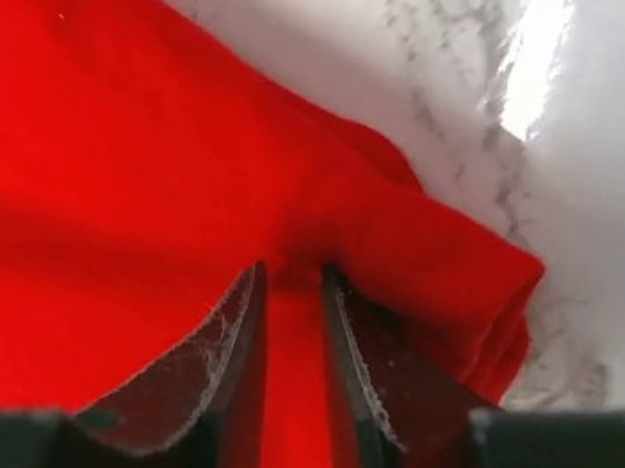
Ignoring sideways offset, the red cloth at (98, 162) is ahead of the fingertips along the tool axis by 4 cm.
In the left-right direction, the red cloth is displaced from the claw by 5 cm to the left.
